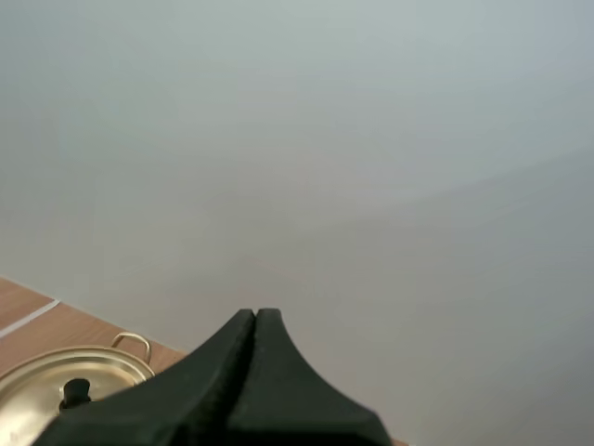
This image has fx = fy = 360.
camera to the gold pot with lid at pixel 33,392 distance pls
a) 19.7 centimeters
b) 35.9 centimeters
b
